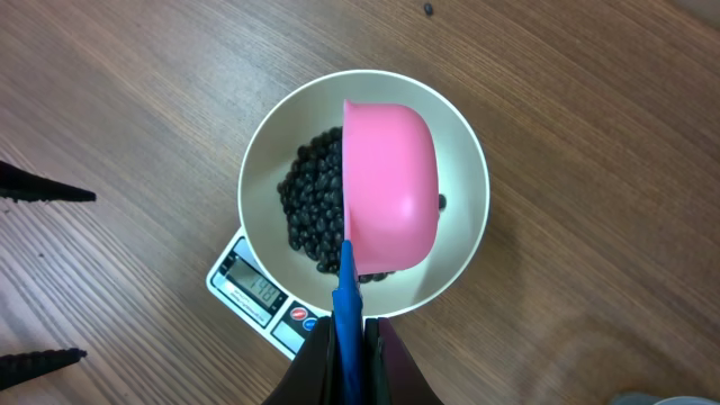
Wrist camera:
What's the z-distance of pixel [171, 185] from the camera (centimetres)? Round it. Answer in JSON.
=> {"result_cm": 36}
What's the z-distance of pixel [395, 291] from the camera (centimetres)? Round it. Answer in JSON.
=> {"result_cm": 27}
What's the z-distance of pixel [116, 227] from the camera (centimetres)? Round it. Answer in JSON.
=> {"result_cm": 37}
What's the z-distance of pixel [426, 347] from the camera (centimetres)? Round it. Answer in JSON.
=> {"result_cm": 33}
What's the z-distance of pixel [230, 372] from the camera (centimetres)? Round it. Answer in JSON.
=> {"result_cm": 34}
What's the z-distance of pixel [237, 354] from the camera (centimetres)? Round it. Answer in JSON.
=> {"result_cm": 34}
